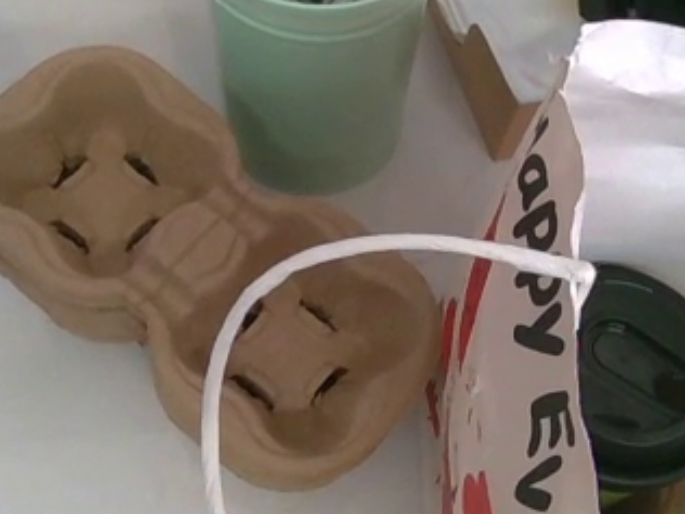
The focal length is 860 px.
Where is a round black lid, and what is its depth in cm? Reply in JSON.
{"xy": [649, 371], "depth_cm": 31.1}
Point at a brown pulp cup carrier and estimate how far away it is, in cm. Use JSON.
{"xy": [191, 257], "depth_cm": 34.7}
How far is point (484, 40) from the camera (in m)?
0.461
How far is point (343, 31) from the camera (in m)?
0.352
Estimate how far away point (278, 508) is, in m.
0.404
